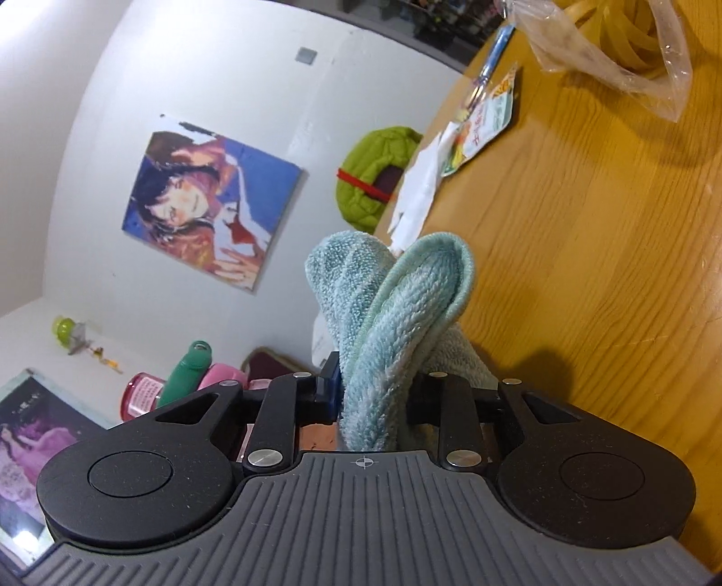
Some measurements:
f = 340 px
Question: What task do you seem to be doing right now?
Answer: Picking up or handling a cloth

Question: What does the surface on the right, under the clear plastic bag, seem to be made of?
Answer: It seems to be made of wood or a wood-look laminate.

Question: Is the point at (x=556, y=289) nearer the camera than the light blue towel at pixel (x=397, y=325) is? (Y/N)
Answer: N

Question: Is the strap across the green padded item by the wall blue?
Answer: No, it's red.

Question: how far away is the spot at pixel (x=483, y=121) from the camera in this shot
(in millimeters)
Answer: Around 333 millimeters

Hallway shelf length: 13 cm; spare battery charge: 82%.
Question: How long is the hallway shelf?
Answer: The hallway shelf is 13 cm long.

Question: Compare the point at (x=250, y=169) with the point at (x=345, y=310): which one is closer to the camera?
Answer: The point at (x=345, y=310)

